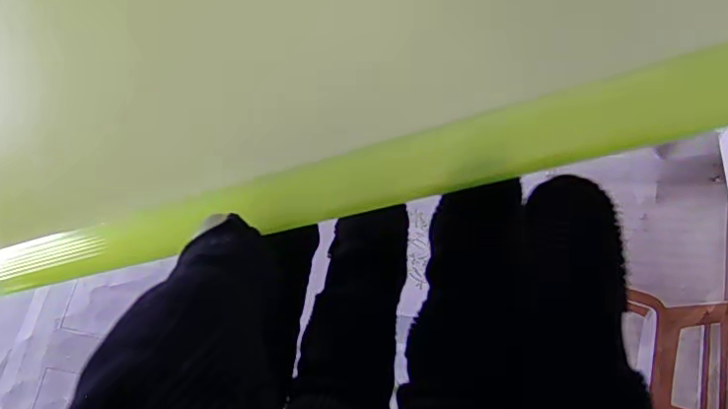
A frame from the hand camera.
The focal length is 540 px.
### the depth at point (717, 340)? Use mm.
approx. 631 millimetres

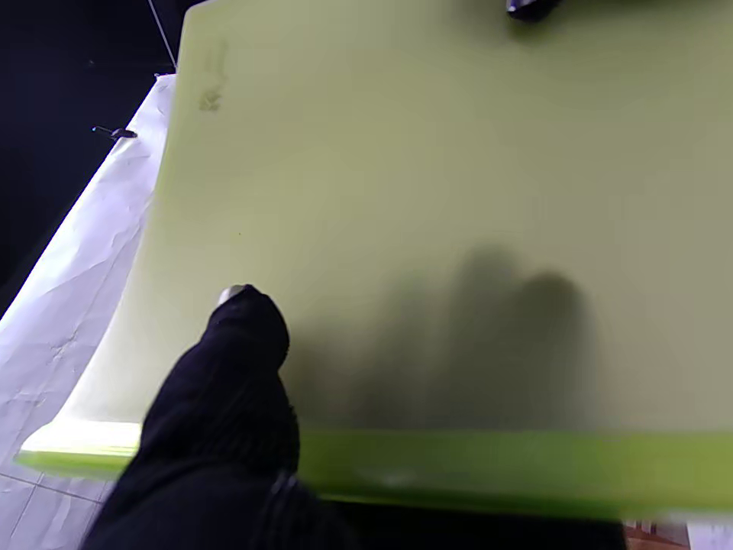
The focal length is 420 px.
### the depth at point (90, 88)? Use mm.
approx. 2306 millimetres

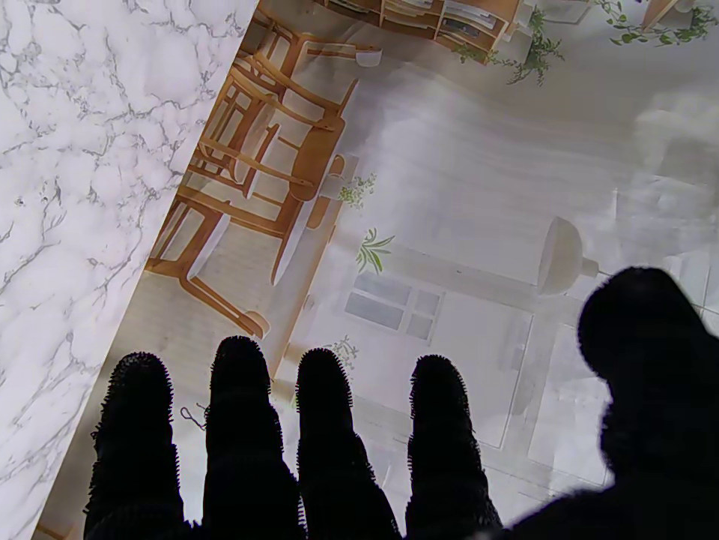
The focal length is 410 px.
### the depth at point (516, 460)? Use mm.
approx. 618 millimetres

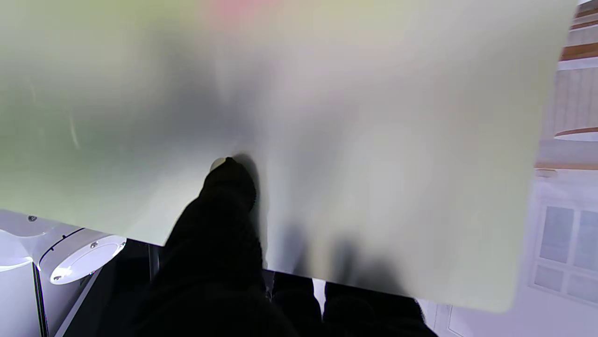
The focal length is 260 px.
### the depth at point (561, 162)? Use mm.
approx. 441 millimetres

